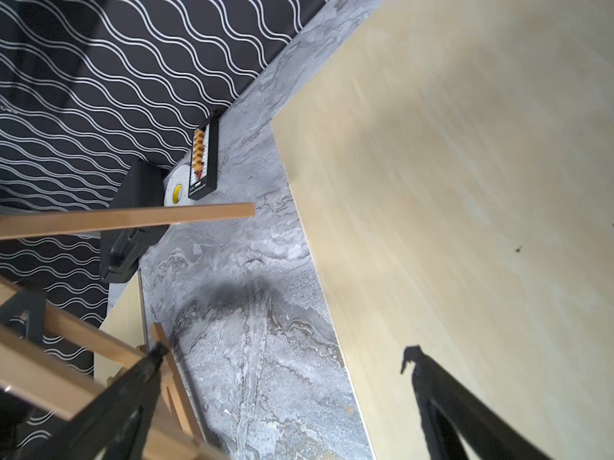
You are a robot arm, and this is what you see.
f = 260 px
Which is farther from the spot the photo was taken from, point (316, 339) or point (276, 76)?
Answer:
Point (276, 76)
Depth to point (179, 292), please.
Answer:
Roughly 0.467 m
Find the depth of point (296, 399).
Answer:
Roughly 0.284 m
In this image, which is closer: point (284, 152) or point (454, 351)?
Answer:
Point (454, 351)
i need the depth for point (417, 165)
Answer:
Roughly 0.255 m
